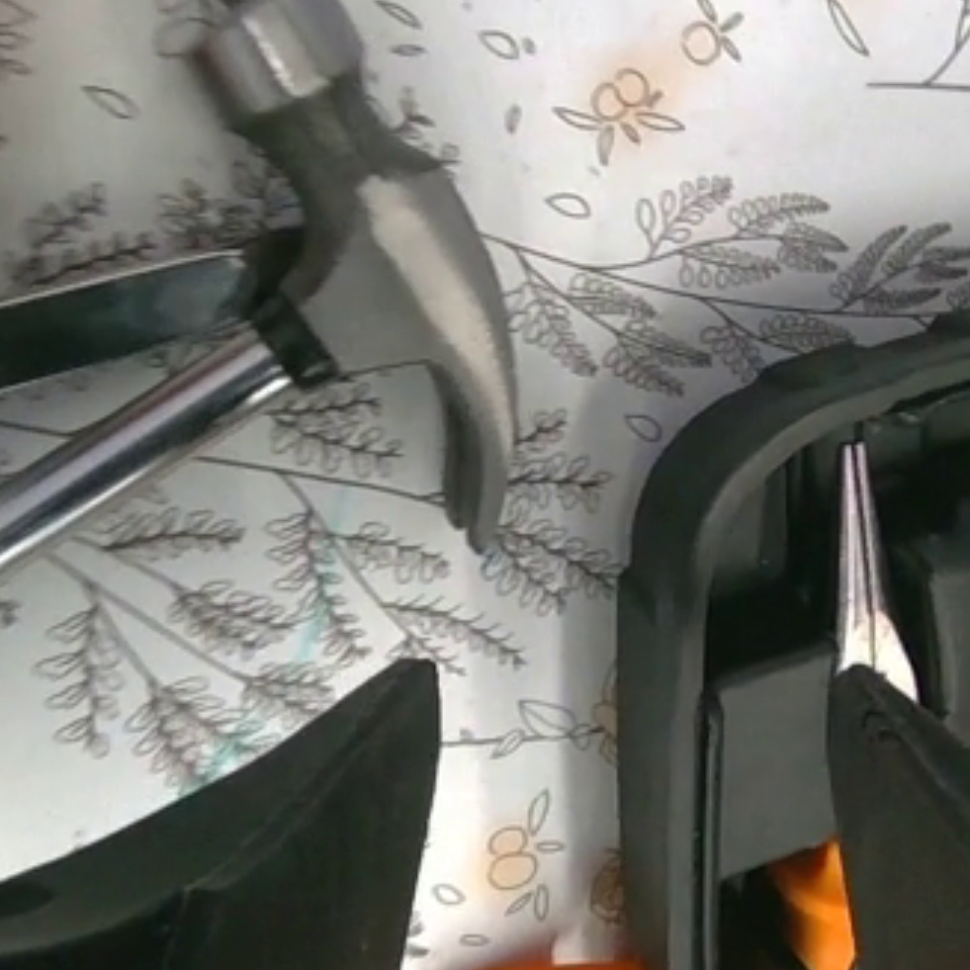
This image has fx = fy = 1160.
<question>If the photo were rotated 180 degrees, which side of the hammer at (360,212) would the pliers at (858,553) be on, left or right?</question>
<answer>Left</answer>
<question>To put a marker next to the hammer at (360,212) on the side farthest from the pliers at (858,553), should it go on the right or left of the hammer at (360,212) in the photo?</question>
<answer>Left</answer>
